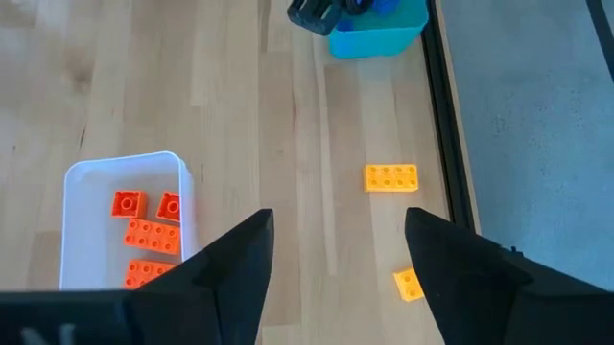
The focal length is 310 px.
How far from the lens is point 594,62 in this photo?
4.432 feet

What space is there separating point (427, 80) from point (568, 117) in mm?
1246

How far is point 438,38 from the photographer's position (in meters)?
0.450

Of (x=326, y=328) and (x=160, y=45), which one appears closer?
(x=326, y=328)

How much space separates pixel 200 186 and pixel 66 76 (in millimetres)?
257

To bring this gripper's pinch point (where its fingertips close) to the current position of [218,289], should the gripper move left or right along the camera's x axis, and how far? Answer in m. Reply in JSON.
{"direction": "left", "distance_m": 0.029}

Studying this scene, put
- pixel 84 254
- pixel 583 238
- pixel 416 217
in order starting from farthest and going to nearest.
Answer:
pixel 583 238 > pixel 84 254 > pixel 416 217

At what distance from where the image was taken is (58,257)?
381 millimetres

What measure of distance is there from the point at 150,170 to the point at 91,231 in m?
0.098

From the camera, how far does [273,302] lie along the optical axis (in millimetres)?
375

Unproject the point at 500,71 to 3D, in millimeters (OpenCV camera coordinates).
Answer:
(828, -435, 1334)

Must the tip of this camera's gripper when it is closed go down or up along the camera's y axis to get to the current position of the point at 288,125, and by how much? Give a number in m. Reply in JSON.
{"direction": "up", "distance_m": 0.083}

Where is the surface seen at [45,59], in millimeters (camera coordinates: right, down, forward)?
(-376, -161, 444)

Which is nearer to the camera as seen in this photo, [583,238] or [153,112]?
[153,112]

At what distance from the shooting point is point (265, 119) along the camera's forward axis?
429mm

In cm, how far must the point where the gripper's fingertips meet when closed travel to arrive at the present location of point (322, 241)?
29.1

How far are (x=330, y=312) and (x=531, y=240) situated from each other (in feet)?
3.769

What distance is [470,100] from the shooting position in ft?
4.268

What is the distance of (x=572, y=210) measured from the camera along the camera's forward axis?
1.202 meters

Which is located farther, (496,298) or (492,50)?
(492,50)

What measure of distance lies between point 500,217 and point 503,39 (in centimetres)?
79.0

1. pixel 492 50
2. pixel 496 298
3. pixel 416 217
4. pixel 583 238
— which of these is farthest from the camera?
pixel 492 50

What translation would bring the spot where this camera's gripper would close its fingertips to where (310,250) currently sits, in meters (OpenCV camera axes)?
(-0.007, 0.079, 0.280)

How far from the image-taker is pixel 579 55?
1359 millimetres

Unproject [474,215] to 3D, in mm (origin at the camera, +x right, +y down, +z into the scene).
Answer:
(207, 53, 388)

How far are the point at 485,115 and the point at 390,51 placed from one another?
3.435 ft

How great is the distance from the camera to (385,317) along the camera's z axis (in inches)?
14.68
